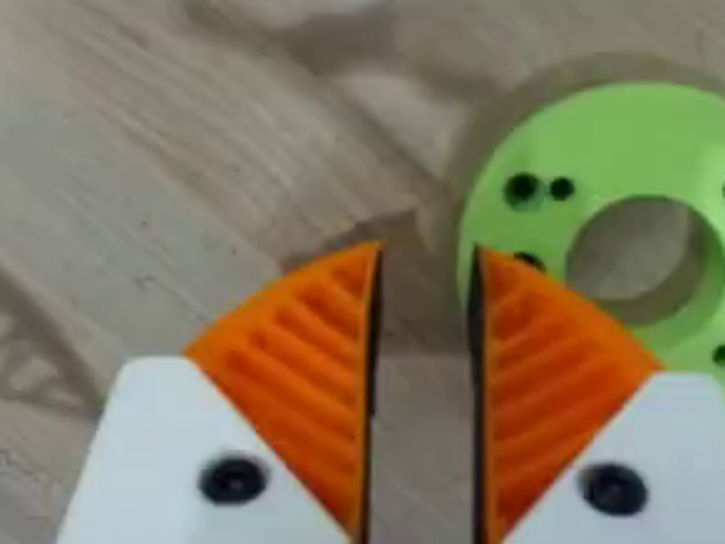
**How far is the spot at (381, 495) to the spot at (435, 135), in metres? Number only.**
0.101

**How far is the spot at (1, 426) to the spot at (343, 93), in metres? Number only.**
0.134

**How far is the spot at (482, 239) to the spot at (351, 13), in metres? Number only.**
0.067

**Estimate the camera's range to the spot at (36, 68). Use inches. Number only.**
9.5

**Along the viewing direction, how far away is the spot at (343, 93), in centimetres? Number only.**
23.5

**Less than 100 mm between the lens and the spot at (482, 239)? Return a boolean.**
false

